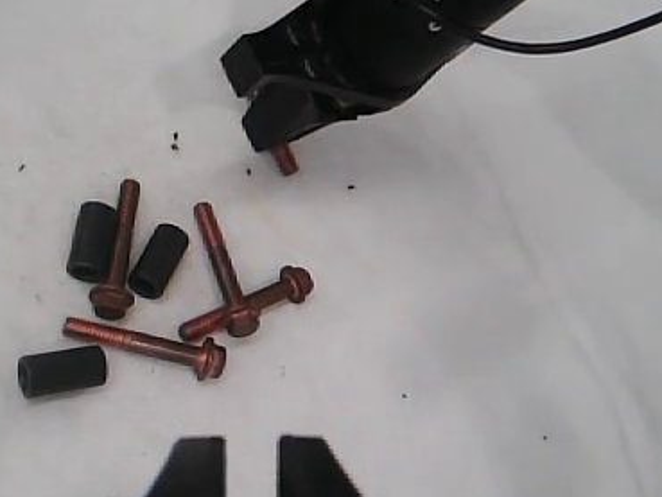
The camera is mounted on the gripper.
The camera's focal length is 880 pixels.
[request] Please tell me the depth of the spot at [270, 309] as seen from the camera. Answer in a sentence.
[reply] The estimated depth of the spot at [270, 309] from the camera is 43.3cm.
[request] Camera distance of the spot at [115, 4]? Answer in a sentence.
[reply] The spot at [115, 4] has a depth from the camera of 46.4cm.
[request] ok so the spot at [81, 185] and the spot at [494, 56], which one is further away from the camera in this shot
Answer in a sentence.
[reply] Between the spot at [81, 185] and the spot at [494, 56], the one lying at greater depth is the spot at [494, 56].
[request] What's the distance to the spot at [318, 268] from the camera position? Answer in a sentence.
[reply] As far as I can tell, the spot at [318, 268] is 45.8cm from the camera.
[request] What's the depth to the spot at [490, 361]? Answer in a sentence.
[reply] Measured from the camera, the spot at [490, 361] is 48.9cm away.
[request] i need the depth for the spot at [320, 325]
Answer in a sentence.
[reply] The range from the camera to the spot at [320, 325] is 44.3cm.
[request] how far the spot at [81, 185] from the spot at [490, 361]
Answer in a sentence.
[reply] Measured in 3D, the distance from the spot at [81, 185] to the spot at [490, 361] is 23.6cm.
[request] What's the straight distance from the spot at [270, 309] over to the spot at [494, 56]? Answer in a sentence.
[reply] The distance from the spot at [270, 309] to the spot at [494, 56] is 26.7cm.
